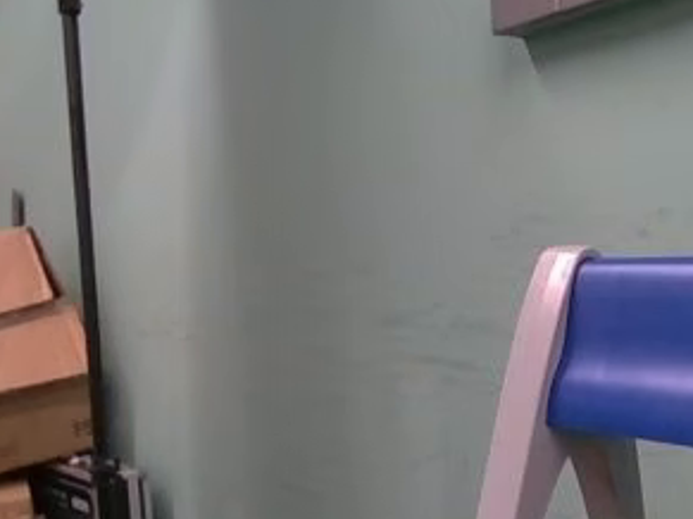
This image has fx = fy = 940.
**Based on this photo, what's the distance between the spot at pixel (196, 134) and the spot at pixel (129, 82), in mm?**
Approx. 287 mm

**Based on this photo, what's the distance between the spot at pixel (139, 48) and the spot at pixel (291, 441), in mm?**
Approx. 778 mm

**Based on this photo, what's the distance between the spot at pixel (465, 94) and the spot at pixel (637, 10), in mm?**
Approx. 230 mm

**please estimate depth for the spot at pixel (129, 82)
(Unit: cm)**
Approx. 177.4 cm

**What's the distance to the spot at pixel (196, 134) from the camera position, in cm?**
Approx. 155.9 cm

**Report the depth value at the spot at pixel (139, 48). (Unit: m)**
Approx. 1.722 m

